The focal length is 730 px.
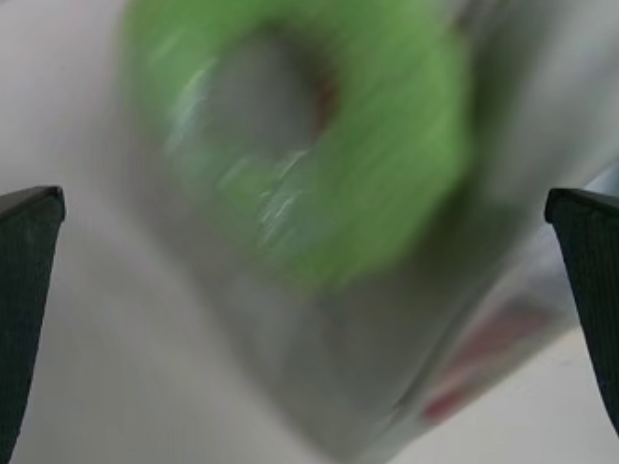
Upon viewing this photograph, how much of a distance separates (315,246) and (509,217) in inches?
1.26

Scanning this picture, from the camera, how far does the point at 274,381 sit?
0.23m

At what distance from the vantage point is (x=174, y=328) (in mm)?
231

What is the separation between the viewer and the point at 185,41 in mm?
119

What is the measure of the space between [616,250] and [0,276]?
72 millimetres

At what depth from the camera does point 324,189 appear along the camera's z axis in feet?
0.38

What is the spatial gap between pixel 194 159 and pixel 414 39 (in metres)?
0.04

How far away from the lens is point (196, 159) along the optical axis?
0.391ft

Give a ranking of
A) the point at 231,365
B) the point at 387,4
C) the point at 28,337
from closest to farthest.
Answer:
the point at 28,337 → the point at 387,4 → the point at 231,365

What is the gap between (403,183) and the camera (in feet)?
0.38

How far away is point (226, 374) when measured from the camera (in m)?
0.23

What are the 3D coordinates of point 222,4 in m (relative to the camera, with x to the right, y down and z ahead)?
(-0.015, -0.038, 0.119)

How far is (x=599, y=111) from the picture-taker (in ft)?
0.39

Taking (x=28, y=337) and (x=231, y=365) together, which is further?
(x=231, y=365)

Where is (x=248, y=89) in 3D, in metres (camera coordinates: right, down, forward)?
(-0.010, -0.024, 0.120)

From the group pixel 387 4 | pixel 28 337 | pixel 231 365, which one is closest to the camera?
pixel 28 337

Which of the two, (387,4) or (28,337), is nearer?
(28,337)

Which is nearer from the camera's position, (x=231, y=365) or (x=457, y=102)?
(x=457, y=102)

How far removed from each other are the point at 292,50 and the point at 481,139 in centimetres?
3.5

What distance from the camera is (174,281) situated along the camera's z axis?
0.780ft

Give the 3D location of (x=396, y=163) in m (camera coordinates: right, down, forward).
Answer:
(0.013, -0.011, 0.113)
